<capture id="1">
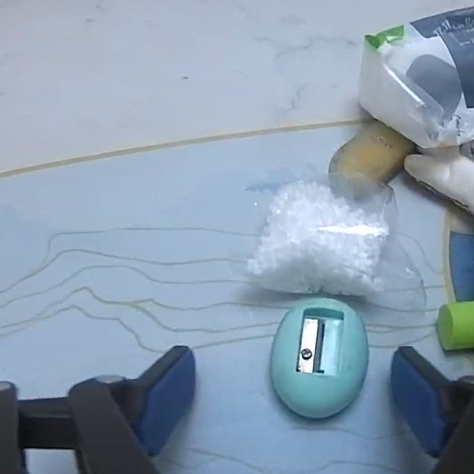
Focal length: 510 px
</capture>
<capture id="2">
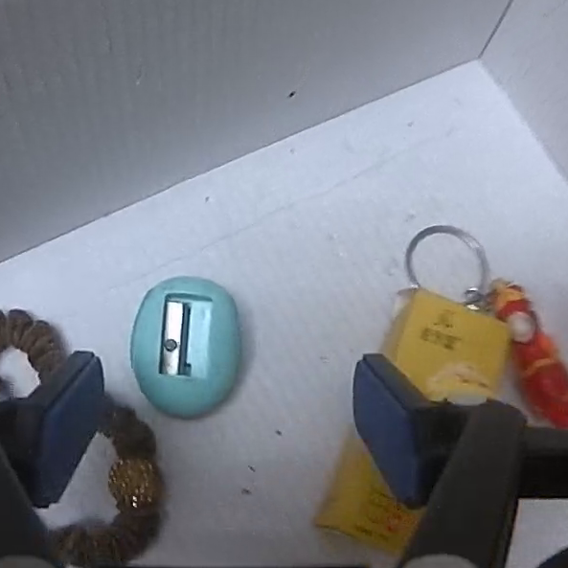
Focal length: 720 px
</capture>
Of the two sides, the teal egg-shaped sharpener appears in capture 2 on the left.
